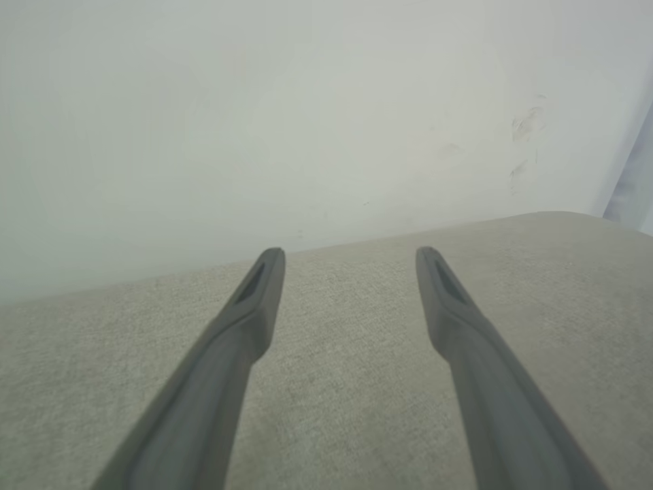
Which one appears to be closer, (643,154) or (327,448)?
(327,448)

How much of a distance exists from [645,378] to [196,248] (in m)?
0.450

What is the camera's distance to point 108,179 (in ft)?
1.219

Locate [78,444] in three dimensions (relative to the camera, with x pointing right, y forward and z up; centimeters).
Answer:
(-10.4, 14.8, -8.4)

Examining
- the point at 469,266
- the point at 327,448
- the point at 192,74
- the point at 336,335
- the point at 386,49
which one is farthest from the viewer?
the point at 386,49

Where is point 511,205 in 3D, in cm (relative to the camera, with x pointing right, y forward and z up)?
(39.5, 68.1, 8.5)

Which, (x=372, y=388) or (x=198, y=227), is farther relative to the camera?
(x=198, y=227)

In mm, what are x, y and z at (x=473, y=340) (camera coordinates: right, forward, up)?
(32, 71, -21)

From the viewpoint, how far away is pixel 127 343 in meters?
0.205

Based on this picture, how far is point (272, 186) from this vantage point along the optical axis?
451 millimetres

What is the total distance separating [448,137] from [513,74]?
166 mm

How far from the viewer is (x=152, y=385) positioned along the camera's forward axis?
176mm

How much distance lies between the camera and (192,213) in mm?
424

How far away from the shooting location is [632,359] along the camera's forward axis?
0.195 metres

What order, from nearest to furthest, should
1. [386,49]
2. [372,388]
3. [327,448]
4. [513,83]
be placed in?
[327,448] → [372,388] → [386,49] → [513,83]

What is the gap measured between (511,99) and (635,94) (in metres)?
0.407

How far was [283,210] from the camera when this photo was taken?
473mm

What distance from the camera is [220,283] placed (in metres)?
0.274

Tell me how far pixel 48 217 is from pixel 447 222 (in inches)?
22.79

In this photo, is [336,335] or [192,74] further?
[192,74]

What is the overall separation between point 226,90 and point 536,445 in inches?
16.24

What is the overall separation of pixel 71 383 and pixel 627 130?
1.062 metres

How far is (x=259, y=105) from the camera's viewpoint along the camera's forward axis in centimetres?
40.0
